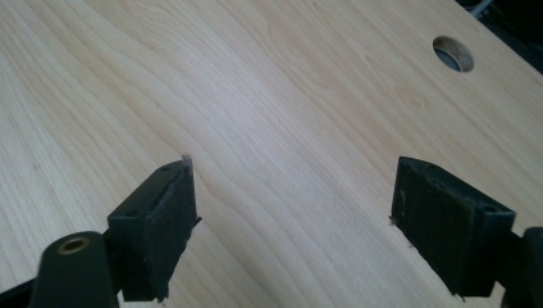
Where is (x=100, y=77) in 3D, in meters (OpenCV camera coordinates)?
(-0.118, -0.052, 0.191)

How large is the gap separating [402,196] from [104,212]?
0.510 feet

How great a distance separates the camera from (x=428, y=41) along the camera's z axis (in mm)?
299

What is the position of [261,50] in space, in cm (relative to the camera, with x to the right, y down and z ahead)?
(-0.8, -8.7, 23.6)

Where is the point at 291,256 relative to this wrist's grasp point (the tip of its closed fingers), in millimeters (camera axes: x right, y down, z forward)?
(4, 57, 62)

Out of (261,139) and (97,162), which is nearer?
(97,162)

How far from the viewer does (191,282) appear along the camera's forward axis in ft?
0.509

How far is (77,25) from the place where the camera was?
0.203 metres

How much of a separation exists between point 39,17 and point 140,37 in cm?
6.8

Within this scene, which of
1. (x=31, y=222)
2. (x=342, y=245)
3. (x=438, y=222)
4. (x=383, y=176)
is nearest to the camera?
(x=438, y=222)

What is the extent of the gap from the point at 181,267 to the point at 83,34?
0.591 feet

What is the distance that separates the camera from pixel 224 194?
17.9cm

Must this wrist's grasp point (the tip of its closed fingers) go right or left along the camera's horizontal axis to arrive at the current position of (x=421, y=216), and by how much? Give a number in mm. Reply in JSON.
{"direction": "right", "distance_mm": 35}

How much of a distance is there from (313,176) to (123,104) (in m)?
0.139

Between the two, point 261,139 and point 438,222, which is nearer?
point 438,222

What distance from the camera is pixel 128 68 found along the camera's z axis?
19.9cm

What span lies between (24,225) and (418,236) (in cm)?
18.7

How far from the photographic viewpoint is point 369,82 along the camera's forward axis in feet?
0.827

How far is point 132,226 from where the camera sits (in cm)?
6.2

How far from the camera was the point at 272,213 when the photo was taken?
0.597ft

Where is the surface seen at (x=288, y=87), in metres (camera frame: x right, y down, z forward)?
(0.014, -0.054, 0.227)

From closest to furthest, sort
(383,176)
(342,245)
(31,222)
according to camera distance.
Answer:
(31,222) → (342,245) → (383,176)

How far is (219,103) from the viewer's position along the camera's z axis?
206 mm

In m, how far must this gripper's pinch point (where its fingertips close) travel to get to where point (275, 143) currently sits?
0.092

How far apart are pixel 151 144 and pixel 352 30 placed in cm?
22.0

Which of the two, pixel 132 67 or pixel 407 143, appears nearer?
pixel 132 67

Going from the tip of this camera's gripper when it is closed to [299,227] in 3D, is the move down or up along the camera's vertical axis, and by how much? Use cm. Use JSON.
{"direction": "down", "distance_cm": 4.2}
